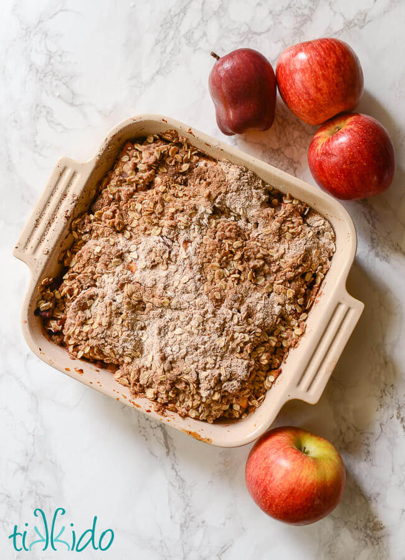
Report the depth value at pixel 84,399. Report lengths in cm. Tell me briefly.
From the viewpoint of this photo, pixel 84,399 is 65.4 centimeters away.
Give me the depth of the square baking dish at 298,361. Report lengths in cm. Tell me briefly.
Measured from the camera, the square baking dish at 298,361 is 57.2 centimeters away.
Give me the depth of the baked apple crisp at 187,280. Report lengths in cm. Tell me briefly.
The camera is separated from the baked apple crisp at 187,280 by 58.4 centimeters.
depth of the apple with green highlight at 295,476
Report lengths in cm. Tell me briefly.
Measured from the camera, the apple with green highlight at 295,476 is 56.5 centimeters away.
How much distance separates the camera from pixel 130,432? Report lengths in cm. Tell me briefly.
Seen from the camera, pixel 130,432 lies at a depth of 65.0 centimeters.
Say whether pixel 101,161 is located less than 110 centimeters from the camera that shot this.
yes
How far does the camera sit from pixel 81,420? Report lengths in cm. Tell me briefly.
Pixel 81,420 lies at roughly 65.4 centimeters from the camera.
